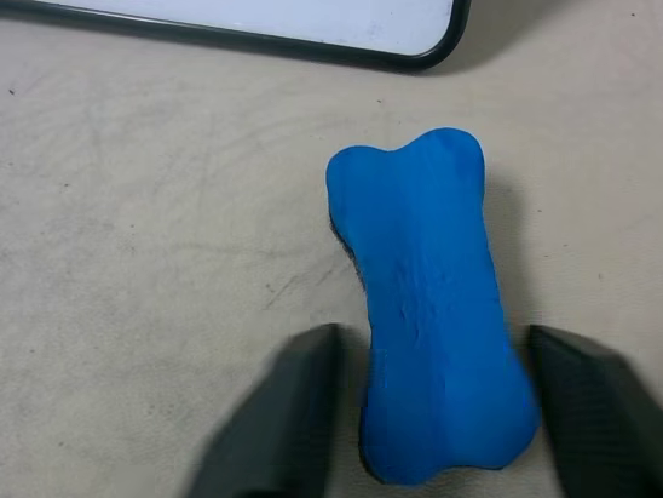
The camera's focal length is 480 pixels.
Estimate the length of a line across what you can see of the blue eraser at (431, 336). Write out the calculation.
True span ≈ 6.8 cm
Edges: (396, 151), (456, 465)
Span in pixels = √((456 − 396)² + (465 − 151)²) = 320 px
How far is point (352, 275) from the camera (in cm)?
11.6
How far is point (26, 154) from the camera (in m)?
0.127
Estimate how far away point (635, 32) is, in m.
0.144
